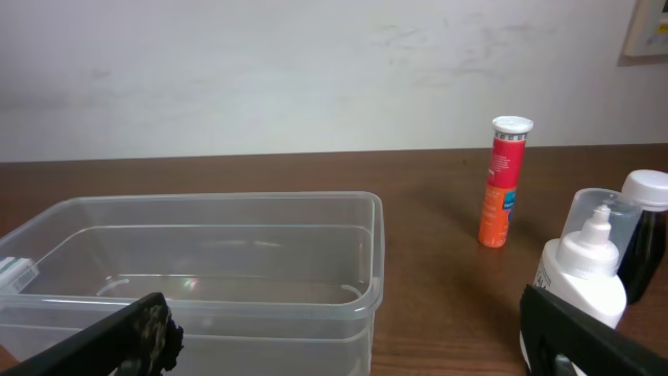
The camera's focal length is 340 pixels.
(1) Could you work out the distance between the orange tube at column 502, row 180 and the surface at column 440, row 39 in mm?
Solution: 313mm
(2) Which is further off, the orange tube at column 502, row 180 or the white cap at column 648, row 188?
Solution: the orange tube
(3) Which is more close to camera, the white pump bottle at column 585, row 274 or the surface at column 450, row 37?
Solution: the white pump bottle at column 585, row 274
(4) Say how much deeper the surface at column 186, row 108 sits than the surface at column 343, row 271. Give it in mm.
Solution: 310mm
